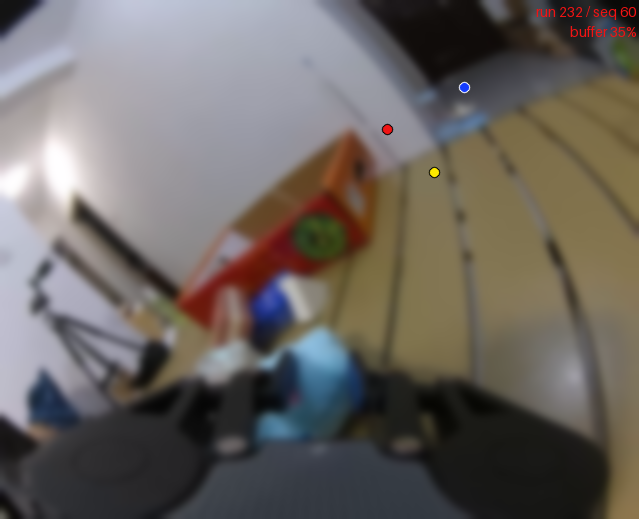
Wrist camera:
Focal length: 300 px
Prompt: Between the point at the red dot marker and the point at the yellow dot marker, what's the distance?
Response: 119.1 centimetres.

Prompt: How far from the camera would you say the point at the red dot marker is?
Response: 126.8 centimetres.

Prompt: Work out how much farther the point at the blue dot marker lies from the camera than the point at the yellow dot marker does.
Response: 177.1 centimetres.

